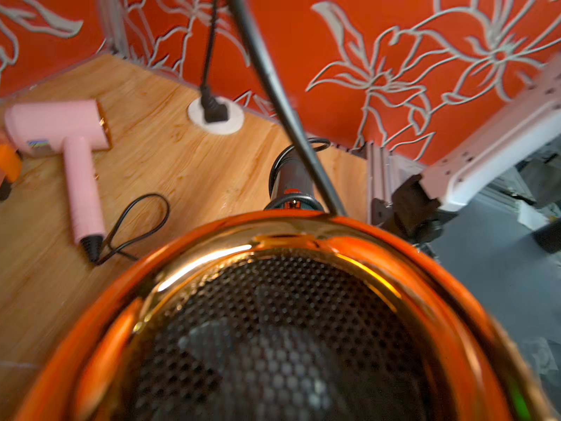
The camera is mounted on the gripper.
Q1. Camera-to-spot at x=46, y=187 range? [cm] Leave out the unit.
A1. 36.0

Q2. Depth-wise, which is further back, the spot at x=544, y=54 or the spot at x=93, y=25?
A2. spot at x=93, y=25

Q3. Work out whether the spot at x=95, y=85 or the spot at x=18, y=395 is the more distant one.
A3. spot at x=95, y=85

